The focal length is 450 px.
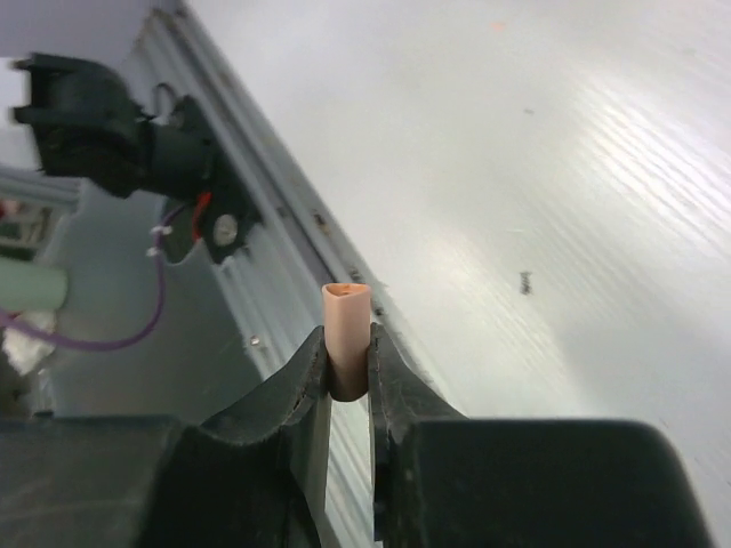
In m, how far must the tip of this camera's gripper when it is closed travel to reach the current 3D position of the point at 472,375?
0.12

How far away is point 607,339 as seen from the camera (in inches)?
8.01

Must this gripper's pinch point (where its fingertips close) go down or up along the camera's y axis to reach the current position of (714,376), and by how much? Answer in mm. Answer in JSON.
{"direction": "down", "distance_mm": 20}

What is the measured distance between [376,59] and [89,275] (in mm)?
503

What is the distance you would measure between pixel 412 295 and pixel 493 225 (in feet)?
0.21

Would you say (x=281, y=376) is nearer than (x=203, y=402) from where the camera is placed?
Yes

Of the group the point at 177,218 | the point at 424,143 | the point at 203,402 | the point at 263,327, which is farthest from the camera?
the point at 177,218

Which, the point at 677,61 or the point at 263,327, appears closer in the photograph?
the point at 677,61

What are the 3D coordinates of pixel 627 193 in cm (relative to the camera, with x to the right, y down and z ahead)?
(11.8, -3.8, 20.4)

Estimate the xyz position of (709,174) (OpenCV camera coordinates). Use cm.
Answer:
(14.1, -4.3, 18.4)

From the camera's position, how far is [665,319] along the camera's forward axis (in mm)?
190

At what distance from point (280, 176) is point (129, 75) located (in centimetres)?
39.0

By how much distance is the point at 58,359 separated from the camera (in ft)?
2.12

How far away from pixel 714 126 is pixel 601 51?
6.4 cm

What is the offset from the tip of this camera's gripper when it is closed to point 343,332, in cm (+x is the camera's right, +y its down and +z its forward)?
(-0.1, -0.4, -2.8)

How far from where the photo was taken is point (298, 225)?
348 millimetres

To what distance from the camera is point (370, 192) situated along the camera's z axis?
11.98 inches

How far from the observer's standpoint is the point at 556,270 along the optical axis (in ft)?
0.72

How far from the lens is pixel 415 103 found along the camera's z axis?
288mm

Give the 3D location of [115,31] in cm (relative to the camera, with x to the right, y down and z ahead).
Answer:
(-32.4, -31.7, 57.4)

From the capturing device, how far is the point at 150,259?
0.50 metres

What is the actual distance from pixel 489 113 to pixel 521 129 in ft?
0.07

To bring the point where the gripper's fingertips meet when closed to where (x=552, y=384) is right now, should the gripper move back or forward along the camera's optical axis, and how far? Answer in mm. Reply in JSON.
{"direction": "forward", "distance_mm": 68}

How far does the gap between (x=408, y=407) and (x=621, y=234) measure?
0.17 meters

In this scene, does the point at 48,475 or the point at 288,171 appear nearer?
the point at 48,475

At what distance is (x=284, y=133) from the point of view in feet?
1.22

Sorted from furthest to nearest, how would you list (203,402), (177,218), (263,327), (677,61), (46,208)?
(46,208) > (177,218) > (203,402) > (263,327) > (677,61)
